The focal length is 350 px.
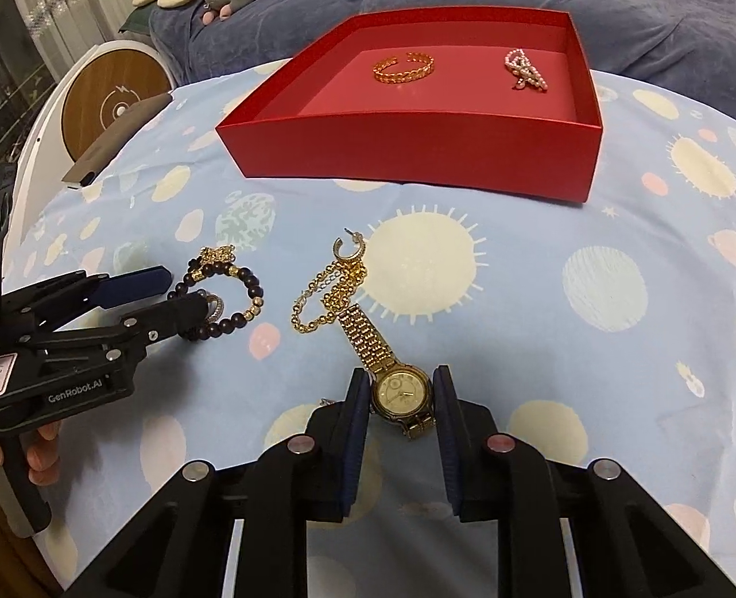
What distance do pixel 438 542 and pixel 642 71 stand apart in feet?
2.637

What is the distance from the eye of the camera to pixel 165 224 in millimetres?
252

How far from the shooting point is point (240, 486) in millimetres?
71

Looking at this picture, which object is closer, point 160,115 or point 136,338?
point 136,338

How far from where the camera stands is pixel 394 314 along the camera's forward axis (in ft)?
0.530

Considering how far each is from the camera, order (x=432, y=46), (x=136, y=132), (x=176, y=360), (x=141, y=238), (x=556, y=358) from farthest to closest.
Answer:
(x=136, y=132)
(x=432, y=46)
(x=141, y=238)
(x=176, y=360)
(x=556, y=358)

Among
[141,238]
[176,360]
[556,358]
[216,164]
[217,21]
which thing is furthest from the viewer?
[217,21]

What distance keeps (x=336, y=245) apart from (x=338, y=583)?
165mm

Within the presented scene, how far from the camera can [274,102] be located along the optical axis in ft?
0.836

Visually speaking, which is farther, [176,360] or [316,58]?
[316,58]

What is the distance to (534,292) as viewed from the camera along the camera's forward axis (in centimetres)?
14.9

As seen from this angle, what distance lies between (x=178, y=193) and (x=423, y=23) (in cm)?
30.0

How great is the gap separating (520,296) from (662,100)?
0.884ft

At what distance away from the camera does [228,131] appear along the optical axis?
8.26 inches

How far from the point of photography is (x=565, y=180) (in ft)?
0.496

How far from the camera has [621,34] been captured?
39.9cm

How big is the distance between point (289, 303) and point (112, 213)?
28.1 cm

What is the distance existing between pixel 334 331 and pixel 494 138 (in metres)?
0.120

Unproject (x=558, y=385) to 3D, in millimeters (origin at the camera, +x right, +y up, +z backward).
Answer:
(77, -36, -126)

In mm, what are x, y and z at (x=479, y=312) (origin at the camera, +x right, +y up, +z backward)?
(49, -6, -151)

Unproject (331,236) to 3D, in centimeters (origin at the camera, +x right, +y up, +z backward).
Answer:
(-2.1, 3.5, -19.6)

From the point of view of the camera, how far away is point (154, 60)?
84.8 centimetres

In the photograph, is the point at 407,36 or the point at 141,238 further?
the point at 407,36
